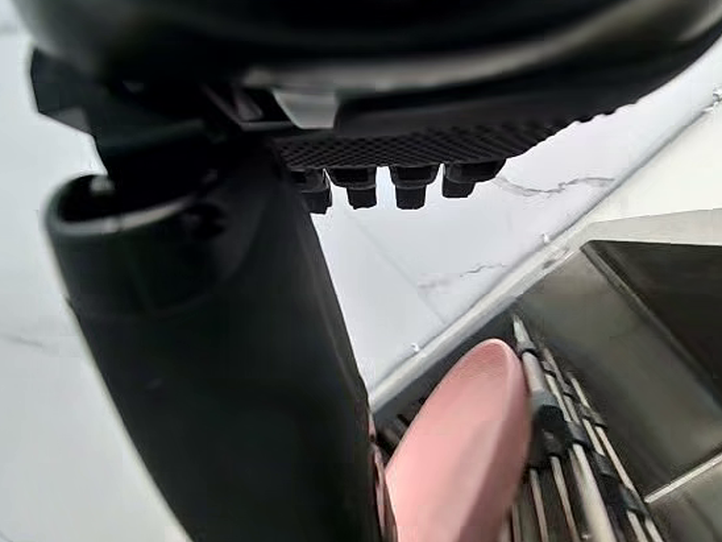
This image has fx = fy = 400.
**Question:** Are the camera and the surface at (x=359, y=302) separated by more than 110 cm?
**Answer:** No.

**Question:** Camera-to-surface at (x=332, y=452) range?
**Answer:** The camera is 6.7 cm from the surface at (x=332, y=452).

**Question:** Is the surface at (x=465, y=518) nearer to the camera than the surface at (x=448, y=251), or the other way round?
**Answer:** The nearer one is the surface at (x=465, y=518).

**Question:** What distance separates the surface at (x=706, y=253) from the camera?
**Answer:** Looks like 14.1 cm.

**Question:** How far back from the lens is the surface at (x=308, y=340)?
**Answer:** Around 6.2 cm.

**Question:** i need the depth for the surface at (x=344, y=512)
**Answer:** 7.0 cm from the camera.

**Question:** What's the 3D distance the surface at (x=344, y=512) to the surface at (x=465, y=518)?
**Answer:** Somewhere around 9.7 cm.

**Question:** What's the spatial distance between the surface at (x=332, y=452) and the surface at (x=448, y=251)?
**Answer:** That's roughly 43.7 cm.

